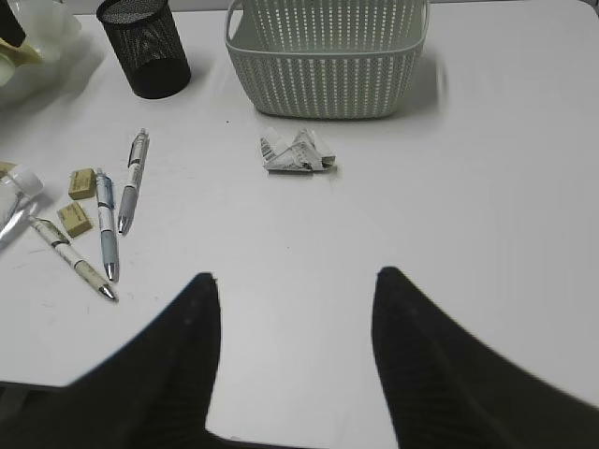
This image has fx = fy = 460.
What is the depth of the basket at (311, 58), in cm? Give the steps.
True size ≈ 18.6 cm
Edge pixels: (231, 59), (418, 59)
Size in pixels = 418 − 231 = 187 px
Distance from the camera = focal length × true size / size in pixels = 460 × 18.6 / 187 = 45.8 cm
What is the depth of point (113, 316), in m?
0.384
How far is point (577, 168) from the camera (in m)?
0.434
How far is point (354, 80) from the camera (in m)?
0.457
